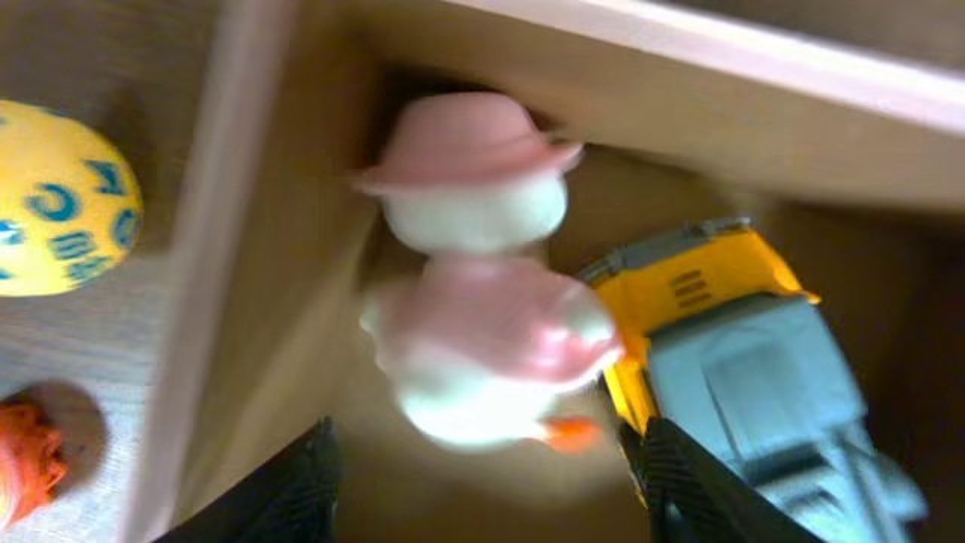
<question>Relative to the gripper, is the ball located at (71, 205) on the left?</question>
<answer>Yep.</answer>
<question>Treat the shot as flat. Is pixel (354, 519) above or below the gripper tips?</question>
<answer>Below.</answer>
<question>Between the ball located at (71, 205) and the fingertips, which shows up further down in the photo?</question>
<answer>The fingertips.</answer>
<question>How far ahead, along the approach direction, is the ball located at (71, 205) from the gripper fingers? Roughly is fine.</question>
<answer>About 8 centimeters.</answer>
